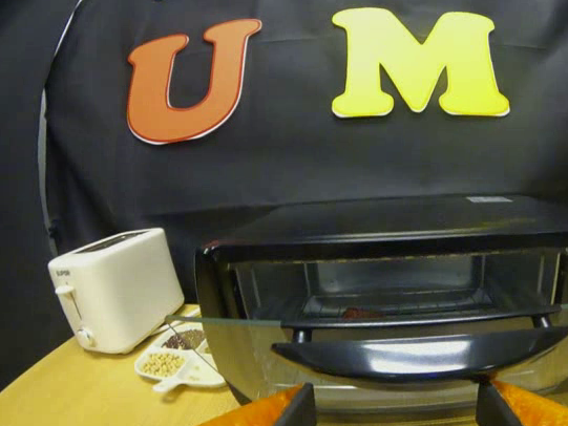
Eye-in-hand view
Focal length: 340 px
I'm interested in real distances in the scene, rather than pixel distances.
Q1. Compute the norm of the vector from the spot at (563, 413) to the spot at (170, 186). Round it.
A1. 0.63 m

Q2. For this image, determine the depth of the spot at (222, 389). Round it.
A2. 0.31 m

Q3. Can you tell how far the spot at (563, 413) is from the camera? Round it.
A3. 0.07 m

